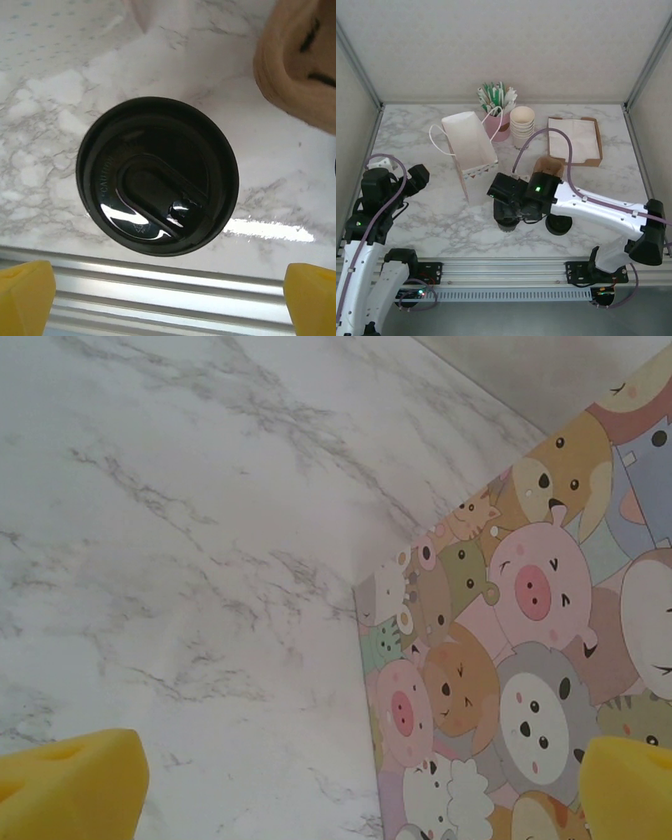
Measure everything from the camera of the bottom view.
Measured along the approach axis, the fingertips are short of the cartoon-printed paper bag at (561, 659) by 4.3 inches.
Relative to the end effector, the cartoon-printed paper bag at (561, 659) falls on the right.
